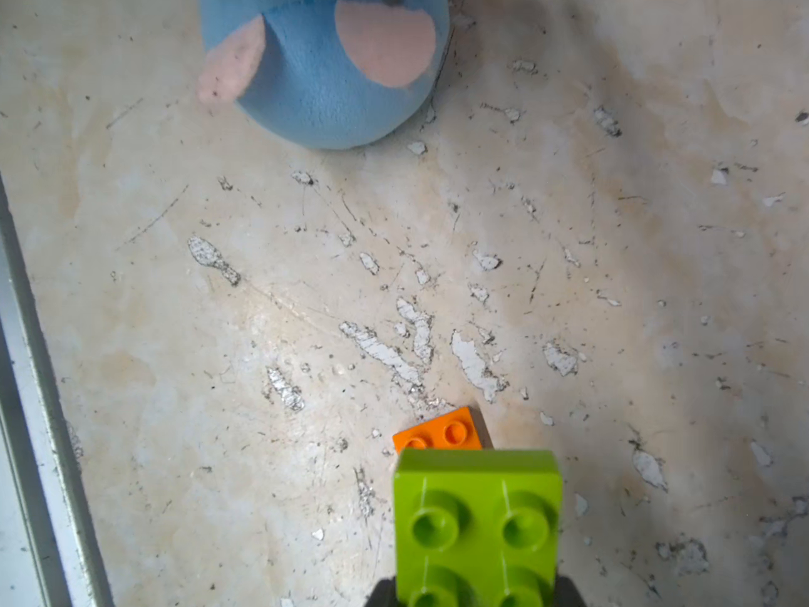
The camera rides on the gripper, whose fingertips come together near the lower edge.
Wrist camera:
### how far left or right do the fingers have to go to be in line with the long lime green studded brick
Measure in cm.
right 0.2

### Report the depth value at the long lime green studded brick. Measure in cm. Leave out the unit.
7.5

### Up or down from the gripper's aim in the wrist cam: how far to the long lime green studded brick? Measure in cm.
up 3.4

